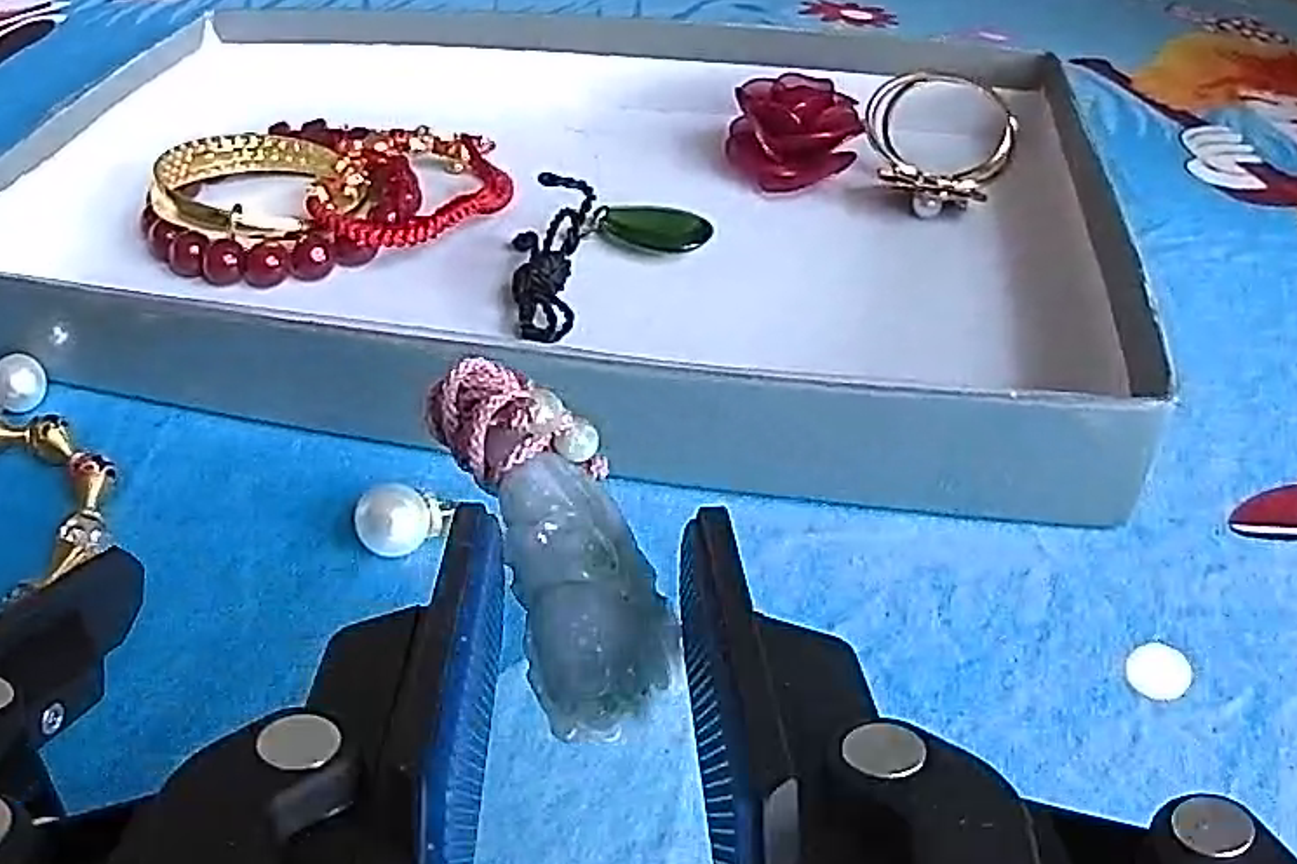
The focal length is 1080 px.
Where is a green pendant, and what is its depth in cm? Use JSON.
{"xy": [634, 225], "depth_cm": 27.4}
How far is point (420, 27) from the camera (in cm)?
35.7
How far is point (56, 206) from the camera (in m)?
0.30
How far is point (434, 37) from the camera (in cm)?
35.7
